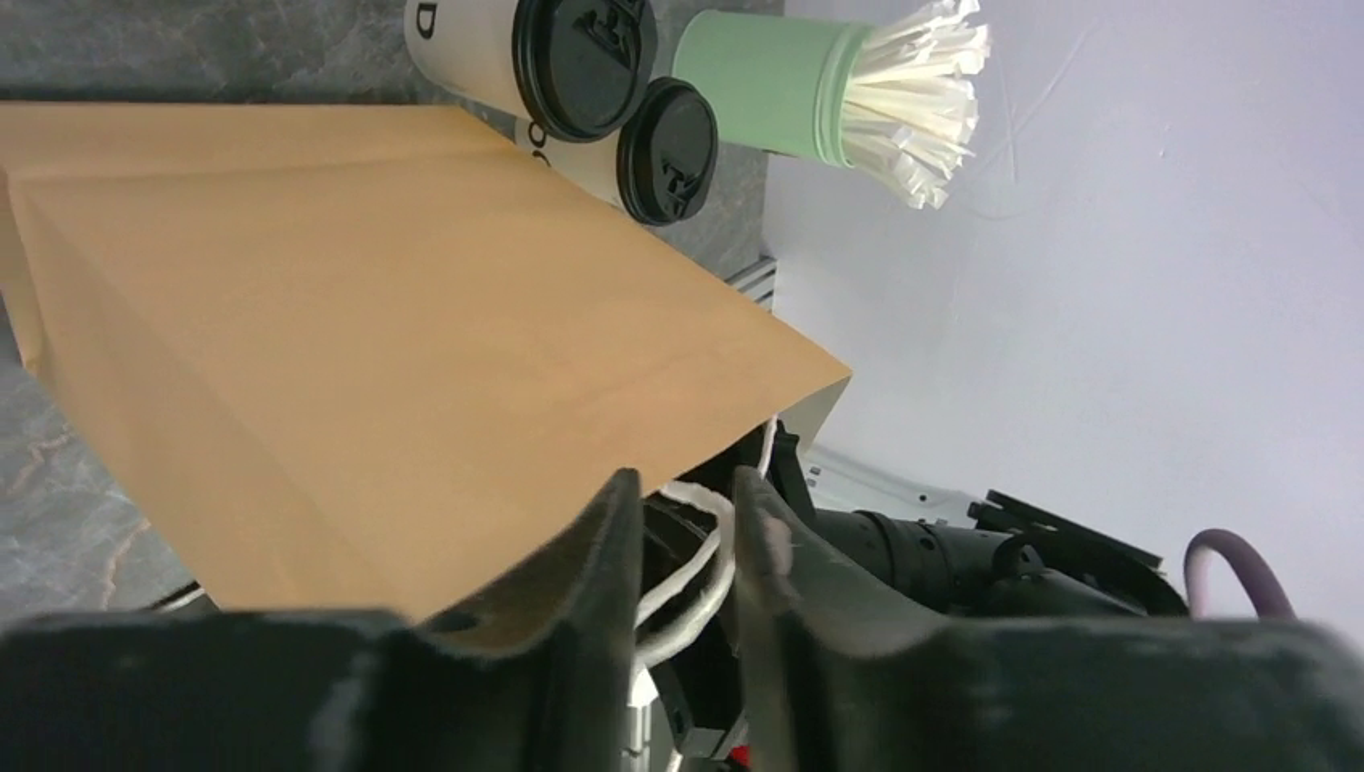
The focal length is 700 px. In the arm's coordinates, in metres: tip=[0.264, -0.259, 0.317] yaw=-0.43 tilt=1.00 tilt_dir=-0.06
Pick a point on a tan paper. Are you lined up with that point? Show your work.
Tan paper: at (362, 338)
Where the gripper would land if lowered straight down: (306, 307)
Gap right in the picture ≈ 0.006 m
Gap up in the picture ≈ -0.008 m
Picture right, in the arm's axes = (cos(yaw), sin(yaw)) = (cos(-0.43), sin(-0.43)) = (0.909, -0.417)
Picture up, in the arm's axes = (-sin(yaw), cos(yaw)) = (0.417, 0.909)
Move = gap right × picture right + gap up × picture up = 0.006 × (0.909, -0.417) + (-0.008) × (0.417, 0.909) = (0.002, -0.010) m
Target = tip + move = (0.264, -0.259) + (0.002, -0.010) = (0.266, -0.269) m
Length of the move = √(0.002² + (-0.010)²) = 0.010 m
Lined up (within 0.02 m)? 0.010 < 0.02, so yes
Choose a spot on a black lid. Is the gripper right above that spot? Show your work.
Black lid: at (584, 41)
Where the gripper would land if lowered straight down: (306, 307)
Gap right in the picture ≈ 0.185 m
Gap up in the picture ≈ 0.056 m
Picture right, in the arm's axes = (cos(yaw), sin(yaw)) = (cos(-0.43), sin(-0.43)) = (0.909, -0.417)
Picture up, in the arm's axes = (-sin(yaw), cos(yaw)) = (0.417, 0.909)
Move = gap right × picture right + gap up × picture up = 0.185 × (0.909, -0.417) + 0.056 × (0.417, 0.909) = (0.192, -0.026) m
Target = tip + move = (0.264, -0.259) + (0.192, -0.026) = (0.456, -0.285) m
Length of the move = √(0.192² + (-0.026)²) = 0.194 m
Lined up (within 0.02 m)? 0.194 ≥ 0.02, so no
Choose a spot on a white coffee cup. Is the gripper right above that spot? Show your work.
White coffee cup: at (547, 60)
Where the gripper would land if lowered straight down: (306, 307)
Gap right in the picture ≈ 0.161 m
Gap up in the picture ≈ 0.051 m
Picture right, in the arm's axes = (cos(yaw), sin(yaw)) = (cos(-0.43), sin(-0.43)) = (0.909, -0.417)
Picture up, in the arm's axes = (-sin(yaw), cos(yaw)) = (0.417, 0.909)
Move = gap right × picture right + gap up × picture up = 0.161 × (0.909, -0.417) + 0.051 × (0.417, 0.909) = (0.168, -0.021) m
Target = tip + move = (0.264, -0.259) + (0.168, -0.021) = (0.432, -0.280) m
Length of the move = √(0.168² + (-0.021)²) = 0.169 m
Lined up (within 0.02 m)? 0.169 ≥ 0.02, so no
